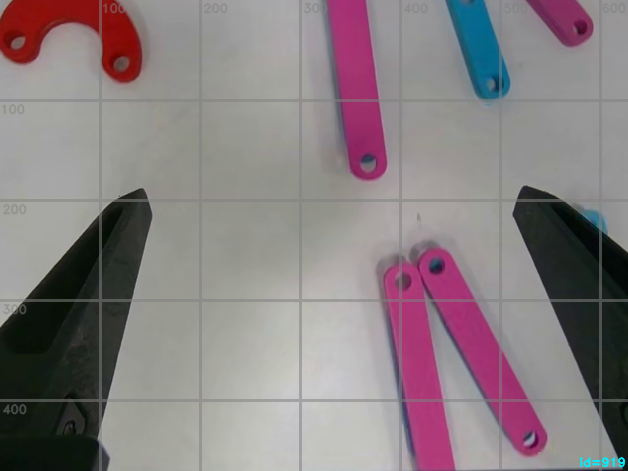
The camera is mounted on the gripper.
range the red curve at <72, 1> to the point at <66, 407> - 23 cm
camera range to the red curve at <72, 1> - 23 cm
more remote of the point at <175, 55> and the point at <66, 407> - the point at <175, 55>
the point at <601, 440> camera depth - 28 cm
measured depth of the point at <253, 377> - 25 cm
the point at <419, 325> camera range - 25 cm
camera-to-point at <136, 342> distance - 24 cm
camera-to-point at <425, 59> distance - 26 cm
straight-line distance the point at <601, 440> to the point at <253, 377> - 21 cm
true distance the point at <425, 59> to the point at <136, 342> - 22 cm
